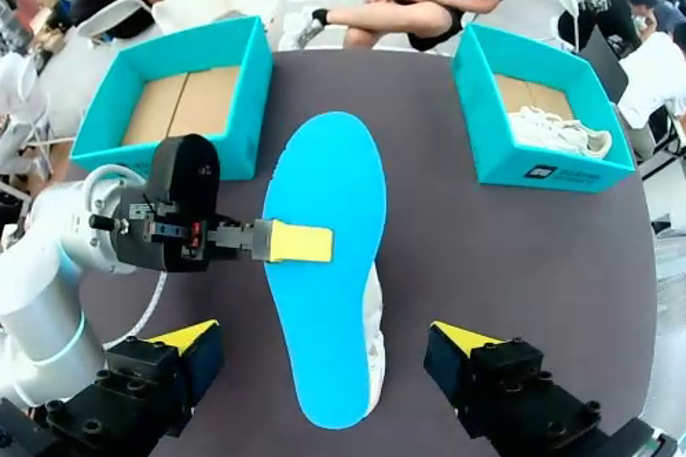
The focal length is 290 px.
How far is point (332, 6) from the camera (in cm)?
176.2
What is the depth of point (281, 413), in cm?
39.3
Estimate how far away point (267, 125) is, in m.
0.53
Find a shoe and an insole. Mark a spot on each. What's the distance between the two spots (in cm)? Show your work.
Shoe: at (535, 127), depth ≈ 41.3 cm
Insole: at (327, 179), depth ≈ 20.7 cm
Gap across the image ≈ 41.4 cm
Depth gap = 41.3 - 20.7 = 20.6 cm
Total distance = √(gap across the image² + depth gap²) = √(41.4² + 20.6²) = 46.2 cm
